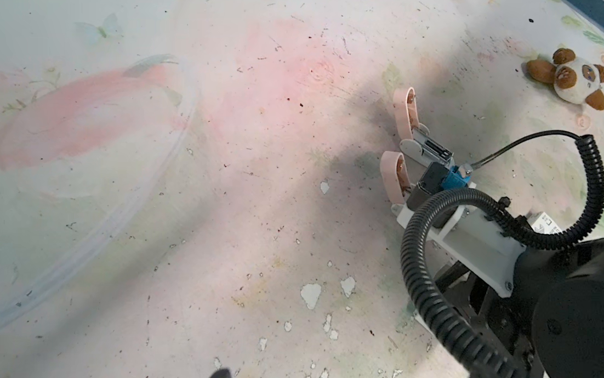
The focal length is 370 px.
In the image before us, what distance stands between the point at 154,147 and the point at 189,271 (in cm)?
11.9

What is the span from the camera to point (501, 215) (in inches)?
9.00

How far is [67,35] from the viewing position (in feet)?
1.360

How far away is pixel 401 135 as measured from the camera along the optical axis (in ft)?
1.283

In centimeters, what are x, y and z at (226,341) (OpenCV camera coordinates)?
(-5.8, 11.5, 31.9)

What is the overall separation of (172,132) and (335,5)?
26.3cm

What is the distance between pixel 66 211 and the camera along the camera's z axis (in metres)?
0.346

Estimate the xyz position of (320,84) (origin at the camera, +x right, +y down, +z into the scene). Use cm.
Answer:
(2.4, -11.3, 42.8)

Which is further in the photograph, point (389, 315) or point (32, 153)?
point (32, 153)

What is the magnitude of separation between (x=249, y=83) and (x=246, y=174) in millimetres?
104

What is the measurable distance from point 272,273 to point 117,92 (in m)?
0.232

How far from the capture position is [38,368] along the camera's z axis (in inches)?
11.89

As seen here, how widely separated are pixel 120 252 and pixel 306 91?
23.4cm

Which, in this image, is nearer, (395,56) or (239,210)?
(239,210)

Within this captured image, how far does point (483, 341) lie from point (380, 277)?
24.5 cm

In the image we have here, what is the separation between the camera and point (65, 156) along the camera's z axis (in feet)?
1.195

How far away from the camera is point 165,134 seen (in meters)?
0.383

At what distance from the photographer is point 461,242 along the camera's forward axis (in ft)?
0.814

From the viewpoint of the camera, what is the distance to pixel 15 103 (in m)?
0.379

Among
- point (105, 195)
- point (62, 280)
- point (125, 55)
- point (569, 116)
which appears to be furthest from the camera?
point (569, 116)

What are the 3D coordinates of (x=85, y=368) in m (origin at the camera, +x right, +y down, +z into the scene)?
(-0.157, 0.122, 0.304)

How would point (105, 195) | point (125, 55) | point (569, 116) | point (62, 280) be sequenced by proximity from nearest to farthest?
point (62, 280)
point (105, 195)
point (125, 55)
point (569, 116)
